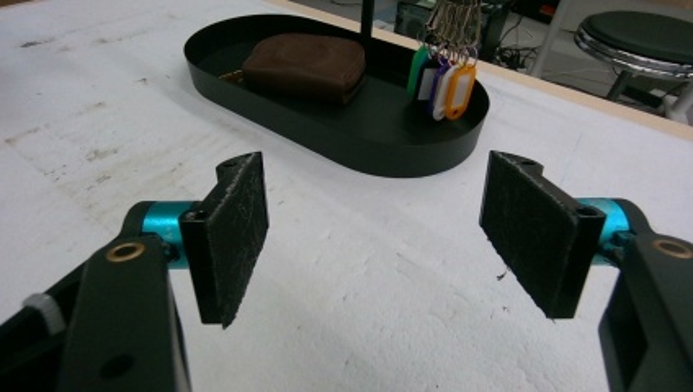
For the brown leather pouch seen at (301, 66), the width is 0.108 m.
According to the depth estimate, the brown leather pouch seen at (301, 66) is 0.318 m from the camera.
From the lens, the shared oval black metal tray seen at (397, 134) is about 0.295 m away.
